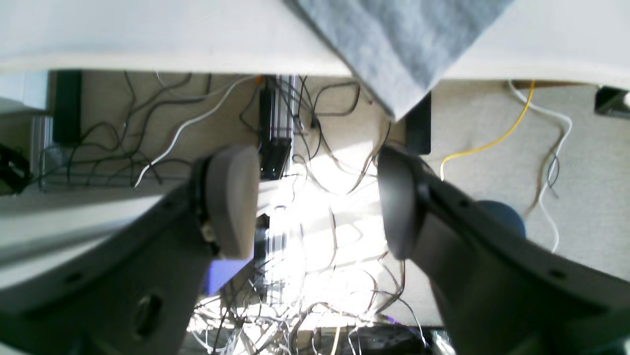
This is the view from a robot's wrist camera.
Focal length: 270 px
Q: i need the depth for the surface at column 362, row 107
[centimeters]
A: 88.7 cm.
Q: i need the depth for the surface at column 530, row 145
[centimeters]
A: 89.0 cm.
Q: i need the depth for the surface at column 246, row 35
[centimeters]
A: 14.2 cm.
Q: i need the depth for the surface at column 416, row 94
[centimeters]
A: 13.5 cm.
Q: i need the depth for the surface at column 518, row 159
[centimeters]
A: 89.1 cm.
